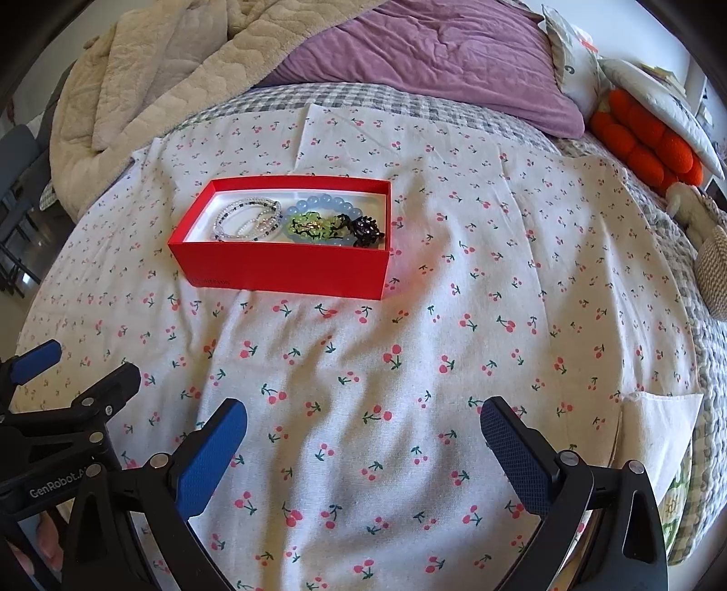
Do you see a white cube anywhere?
No.

Okay, the spot at pixel (179, 295) versus the spot at pixel (388, 475): which one's closer to the camera?
The spot at pixel (388, 475).

What distance is the red box from the camera at?
20.2 cm.

Find the depth of the cherry-print cloth at pixel (454, 326).
21.7 cm.

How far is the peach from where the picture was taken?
Can't see any peach.

